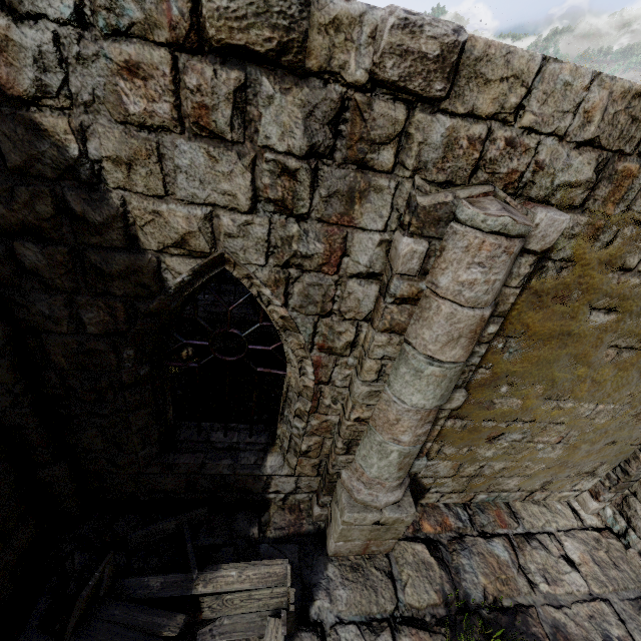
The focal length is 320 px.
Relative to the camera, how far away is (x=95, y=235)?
2605mm

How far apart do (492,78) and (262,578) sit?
559 centimetres

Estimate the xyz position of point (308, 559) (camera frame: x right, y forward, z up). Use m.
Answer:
(-0.17, 4.66, -3.47)

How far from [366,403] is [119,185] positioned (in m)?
3.09

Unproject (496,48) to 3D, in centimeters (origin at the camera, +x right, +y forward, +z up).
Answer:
(119, 218, 185)

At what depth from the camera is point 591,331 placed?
3732 mm

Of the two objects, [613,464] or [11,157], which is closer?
[11,157]

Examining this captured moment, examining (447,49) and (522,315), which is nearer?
(447,49)

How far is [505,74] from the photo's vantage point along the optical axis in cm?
227

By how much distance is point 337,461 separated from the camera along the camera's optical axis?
4.30 meters

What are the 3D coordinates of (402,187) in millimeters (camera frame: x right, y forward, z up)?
(670, 2631, 1089)

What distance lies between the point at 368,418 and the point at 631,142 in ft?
11.5

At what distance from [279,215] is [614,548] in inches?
314

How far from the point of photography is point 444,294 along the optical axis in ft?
8.97

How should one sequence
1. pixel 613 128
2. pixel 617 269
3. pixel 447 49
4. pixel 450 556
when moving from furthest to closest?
1. pixel 450 556
2. pixel 617 269
3. pixel 613 128
4. pixel 447 49

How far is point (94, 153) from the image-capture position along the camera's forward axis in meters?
2.29

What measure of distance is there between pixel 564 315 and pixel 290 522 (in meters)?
4.76

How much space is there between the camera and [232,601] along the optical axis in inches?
156

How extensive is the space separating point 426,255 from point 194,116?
2.04 metres

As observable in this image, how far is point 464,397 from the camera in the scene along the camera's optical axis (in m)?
3.75

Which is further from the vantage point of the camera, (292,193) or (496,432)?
(496,432)

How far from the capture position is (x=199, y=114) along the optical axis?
2223 mm

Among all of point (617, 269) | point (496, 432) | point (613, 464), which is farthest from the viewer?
point (613, 464)
